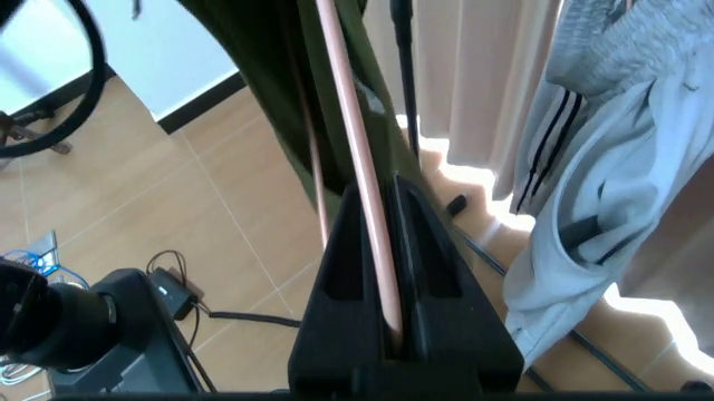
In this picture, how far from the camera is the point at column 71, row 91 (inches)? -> 84.6 inches
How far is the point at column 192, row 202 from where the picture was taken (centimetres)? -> 155.7 centimetres
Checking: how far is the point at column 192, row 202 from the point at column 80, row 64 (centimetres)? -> 132.3 centimetres
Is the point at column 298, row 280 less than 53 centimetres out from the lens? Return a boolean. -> False
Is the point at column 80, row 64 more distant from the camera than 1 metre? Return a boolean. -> True
